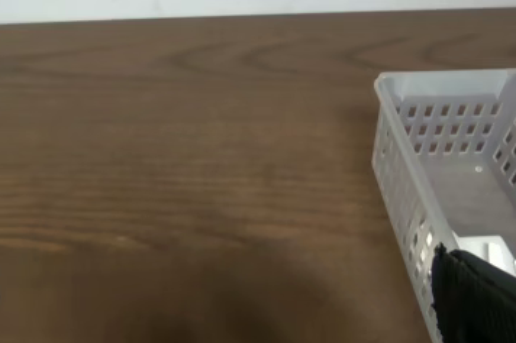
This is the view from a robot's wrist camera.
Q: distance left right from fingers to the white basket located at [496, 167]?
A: 247 mm right
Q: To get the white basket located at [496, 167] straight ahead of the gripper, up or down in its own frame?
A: down
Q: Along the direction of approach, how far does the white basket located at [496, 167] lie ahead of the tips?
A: approx. 267 mm
